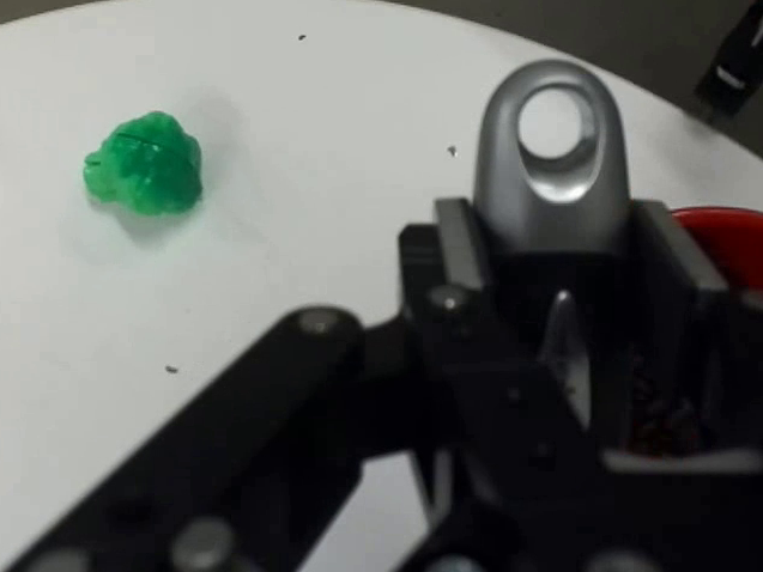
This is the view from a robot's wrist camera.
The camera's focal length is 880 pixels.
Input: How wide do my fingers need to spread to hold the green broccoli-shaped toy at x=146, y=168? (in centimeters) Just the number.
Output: 5.8
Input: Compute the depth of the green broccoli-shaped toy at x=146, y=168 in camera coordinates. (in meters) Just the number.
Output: 0.417
